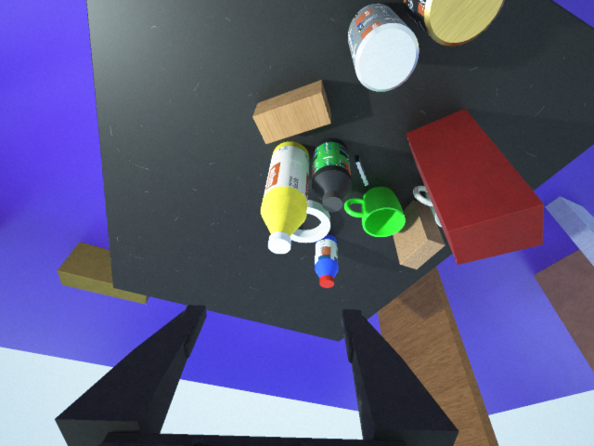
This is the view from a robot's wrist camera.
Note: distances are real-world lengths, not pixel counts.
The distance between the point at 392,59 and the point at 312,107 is 13.7 cm.
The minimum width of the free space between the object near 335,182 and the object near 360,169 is 1.3 cm.
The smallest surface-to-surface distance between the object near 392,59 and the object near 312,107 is 5.6 cm.
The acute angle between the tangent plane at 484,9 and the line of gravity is 90°.
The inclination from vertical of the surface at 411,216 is 0°.
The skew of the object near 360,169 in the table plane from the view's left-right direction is 64°.
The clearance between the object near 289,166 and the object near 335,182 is 0.7 cm.
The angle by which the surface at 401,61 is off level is 0°.
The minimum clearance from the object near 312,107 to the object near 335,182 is 4.7 cm.
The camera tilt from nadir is 45°.
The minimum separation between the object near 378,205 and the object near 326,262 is 10.5 cm.
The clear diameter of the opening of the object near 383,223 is 7.0 cm.
